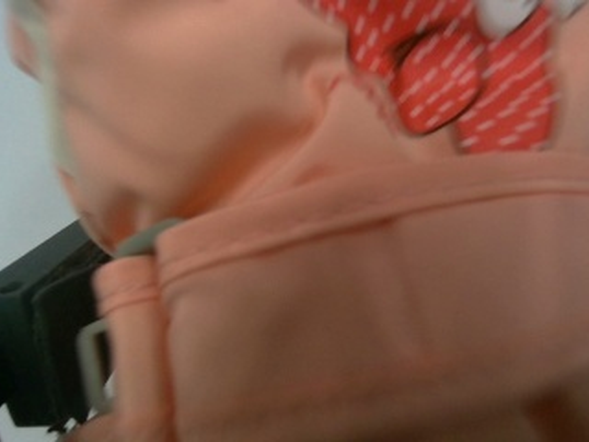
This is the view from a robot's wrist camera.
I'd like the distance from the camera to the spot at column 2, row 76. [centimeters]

14.4 centimeters

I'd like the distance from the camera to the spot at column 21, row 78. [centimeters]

14.3 centimeters

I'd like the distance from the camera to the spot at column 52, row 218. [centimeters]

13.2 centimeters

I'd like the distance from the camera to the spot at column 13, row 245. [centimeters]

13.0 centimeters

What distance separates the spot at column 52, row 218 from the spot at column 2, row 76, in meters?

0.055 meters

